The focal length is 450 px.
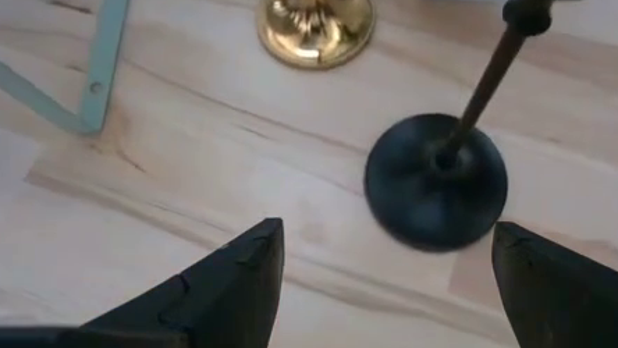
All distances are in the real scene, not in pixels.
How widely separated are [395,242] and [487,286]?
0.151ft

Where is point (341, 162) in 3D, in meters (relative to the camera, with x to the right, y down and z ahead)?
(0.017, -0.006, 0.228)

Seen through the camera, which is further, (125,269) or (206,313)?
(125,269)

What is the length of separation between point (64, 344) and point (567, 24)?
0.279 meters

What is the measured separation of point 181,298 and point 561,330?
0.208 ft

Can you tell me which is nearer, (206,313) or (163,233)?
(206,313)

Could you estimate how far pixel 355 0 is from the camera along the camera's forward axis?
0.248m

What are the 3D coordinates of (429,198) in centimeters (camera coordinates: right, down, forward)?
(5.6, 1.1, 20.4)

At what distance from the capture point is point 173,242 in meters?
0.224

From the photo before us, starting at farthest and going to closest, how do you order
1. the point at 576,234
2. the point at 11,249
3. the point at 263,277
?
1. the point at 11,249
2. the point at 576,234
3. the point at 263,277

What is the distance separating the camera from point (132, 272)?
22.1 cm

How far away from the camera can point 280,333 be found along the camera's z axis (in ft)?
0.675

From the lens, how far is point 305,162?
0.230 meters

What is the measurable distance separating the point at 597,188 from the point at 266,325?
192mm

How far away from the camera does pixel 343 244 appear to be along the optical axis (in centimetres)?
21.5

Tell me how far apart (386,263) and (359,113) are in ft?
0.258

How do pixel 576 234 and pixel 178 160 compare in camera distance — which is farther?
pixel 178 160

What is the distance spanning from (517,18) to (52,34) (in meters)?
0.263

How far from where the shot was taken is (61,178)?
0.240 meters

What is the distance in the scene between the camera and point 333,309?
0.678ft

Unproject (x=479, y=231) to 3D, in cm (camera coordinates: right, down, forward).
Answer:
(7.9, 2.7, 20.4)

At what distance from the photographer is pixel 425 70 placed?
9.45 inches

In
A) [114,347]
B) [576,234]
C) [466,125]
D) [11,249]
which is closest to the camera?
[114,347]
